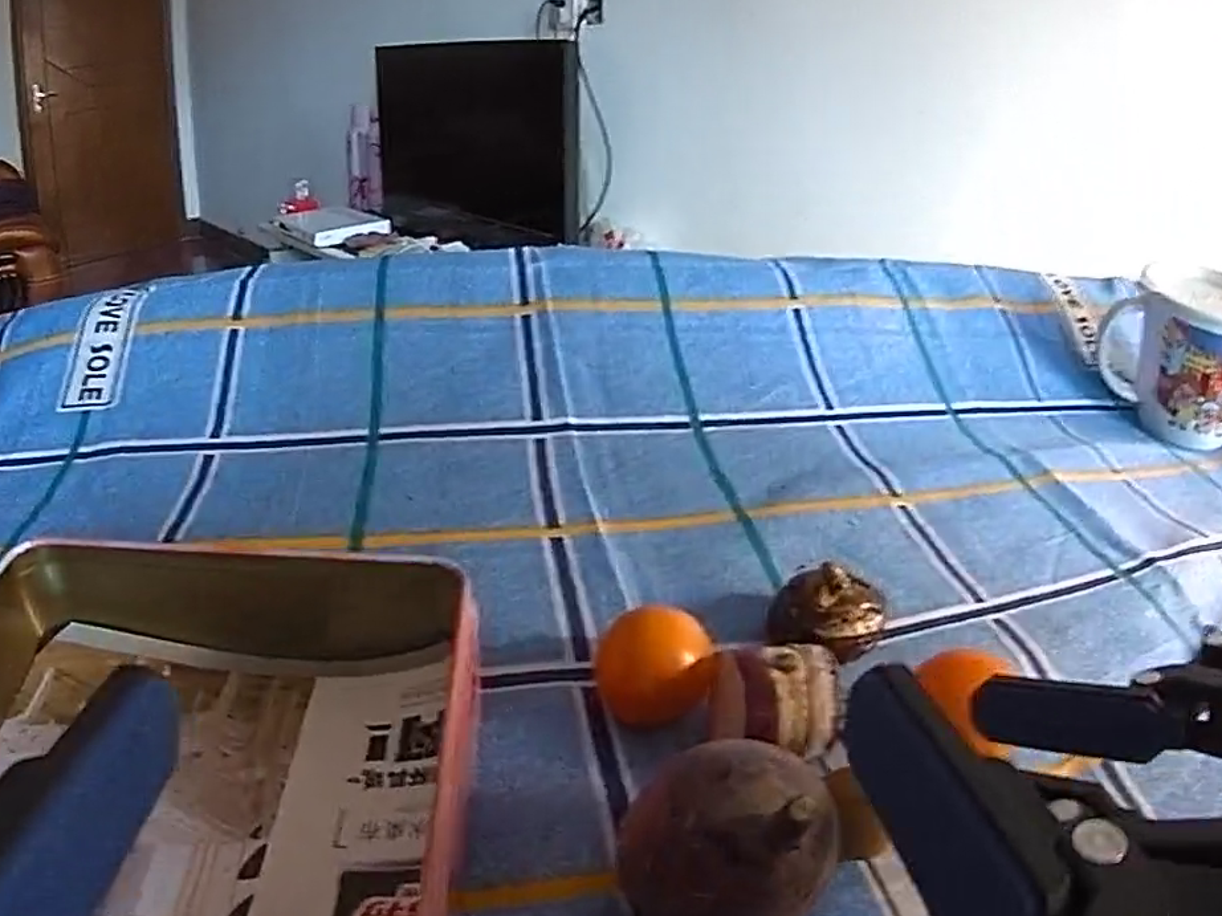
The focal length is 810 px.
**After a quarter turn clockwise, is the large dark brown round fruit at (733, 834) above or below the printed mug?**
Above

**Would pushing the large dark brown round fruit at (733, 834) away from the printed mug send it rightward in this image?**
No

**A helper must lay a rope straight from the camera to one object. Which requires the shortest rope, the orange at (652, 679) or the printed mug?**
The orange

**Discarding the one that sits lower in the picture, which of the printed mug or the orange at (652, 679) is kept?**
The printed mug

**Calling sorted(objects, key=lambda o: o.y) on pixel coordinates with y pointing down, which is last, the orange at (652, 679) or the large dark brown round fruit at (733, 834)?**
The large dark brown round fruit

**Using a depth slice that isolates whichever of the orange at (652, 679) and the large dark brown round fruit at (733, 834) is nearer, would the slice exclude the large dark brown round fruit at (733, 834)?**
No

